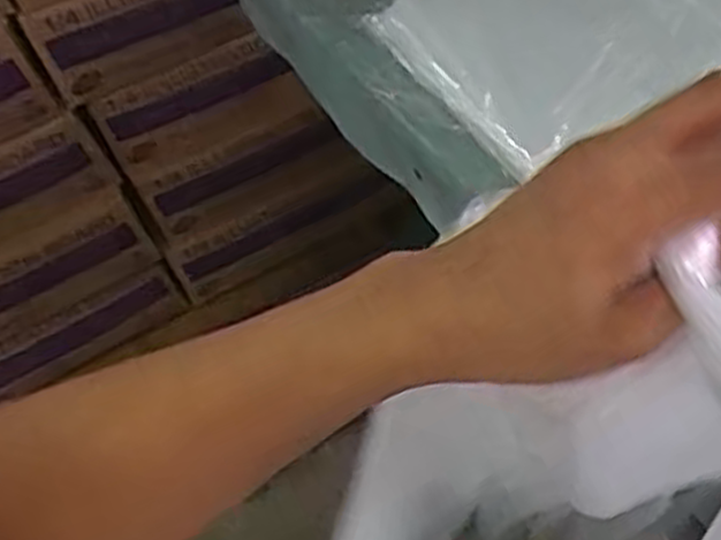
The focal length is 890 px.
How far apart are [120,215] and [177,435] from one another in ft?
3.754

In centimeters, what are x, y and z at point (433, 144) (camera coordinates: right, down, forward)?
(4.9, -8.2, 58.0)

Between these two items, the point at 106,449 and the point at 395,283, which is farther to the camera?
the point at 106,449

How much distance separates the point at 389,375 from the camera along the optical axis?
10.47 inches

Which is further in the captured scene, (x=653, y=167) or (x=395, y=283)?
(x=395, y=283)

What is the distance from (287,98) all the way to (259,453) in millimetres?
1125

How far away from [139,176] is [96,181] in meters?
0.061

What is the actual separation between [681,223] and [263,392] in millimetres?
132

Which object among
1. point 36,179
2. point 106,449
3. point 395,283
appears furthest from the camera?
point 36,179

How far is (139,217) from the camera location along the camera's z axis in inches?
56.54

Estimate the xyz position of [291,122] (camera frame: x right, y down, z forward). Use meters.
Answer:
(-0.097, -0.222, 1.376)

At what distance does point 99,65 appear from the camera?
1287mm

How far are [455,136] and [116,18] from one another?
843 millimetres

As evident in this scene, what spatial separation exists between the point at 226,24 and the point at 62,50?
0.703ft

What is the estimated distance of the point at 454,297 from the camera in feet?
0.807

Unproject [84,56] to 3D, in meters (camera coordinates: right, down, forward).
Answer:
(-0.359, -0.287, 1.281)

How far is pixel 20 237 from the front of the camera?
1.388m

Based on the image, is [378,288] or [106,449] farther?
[106,449]

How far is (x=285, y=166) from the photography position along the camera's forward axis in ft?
4.530

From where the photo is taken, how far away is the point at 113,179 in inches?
55.07

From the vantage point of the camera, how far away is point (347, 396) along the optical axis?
277 mm

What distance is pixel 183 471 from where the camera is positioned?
301mm

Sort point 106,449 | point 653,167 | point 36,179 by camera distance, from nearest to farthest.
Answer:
point 653,167
point 106,449
point 36,179
